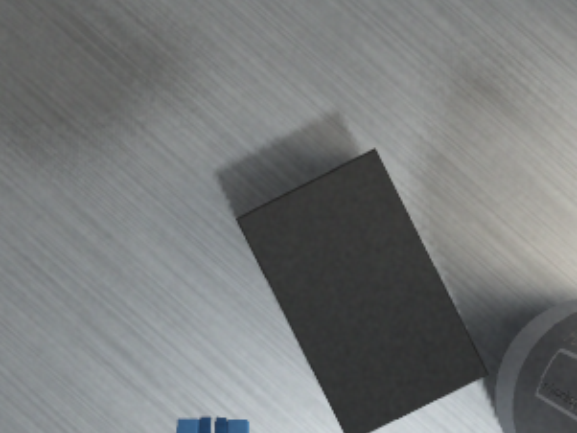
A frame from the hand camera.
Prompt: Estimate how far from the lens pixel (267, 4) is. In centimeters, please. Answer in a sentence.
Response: Along the camera's viewing axis, pixel (267, 4) is 22.9cm out.

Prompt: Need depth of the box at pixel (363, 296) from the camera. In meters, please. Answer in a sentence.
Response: The range from the camera to the box at pixel (363, 296) is 0.202m.

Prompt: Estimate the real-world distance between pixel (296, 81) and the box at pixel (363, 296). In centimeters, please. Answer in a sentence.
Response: The 3D distance between pixel (296, 81) and the box at pixel (363, 296) comes to 7.9cm.

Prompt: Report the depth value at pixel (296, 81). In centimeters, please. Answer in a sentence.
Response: Pixel (296, 81) appears at a camera distance of 23.0cm.

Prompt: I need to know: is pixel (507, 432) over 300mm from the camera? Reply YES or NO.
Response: NO

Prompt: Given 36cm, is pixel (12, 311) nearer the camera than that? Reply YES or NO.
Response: YES

